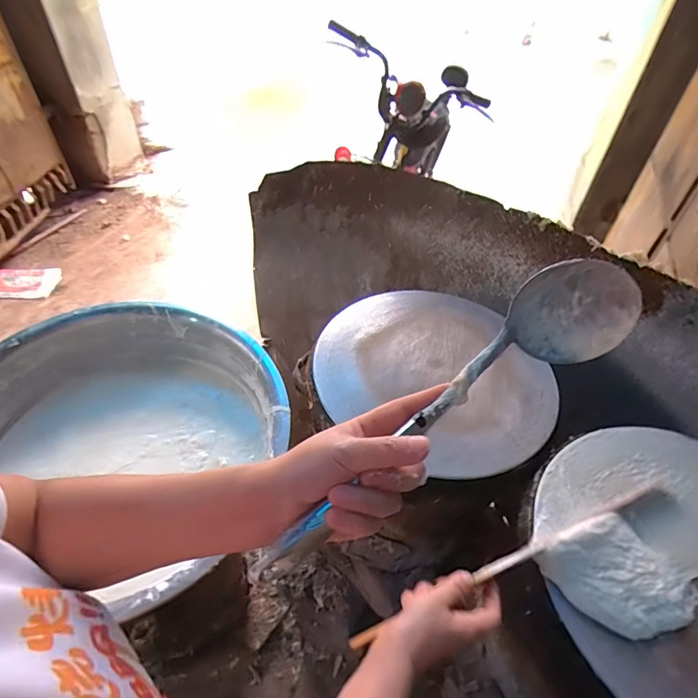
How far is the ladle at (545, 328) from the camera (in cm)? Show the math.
Endpoints: (254, 565), (643, 308)
True size ≈ 33.6 cm
Apparent size = √((643 − 254)² + (565 − 308)²) = 466 px
Focal length ≈ 440 px
Depth = focal length × true size ÷ apparent size = 440 × 33.6 ÷ 466 = 31.7 cm
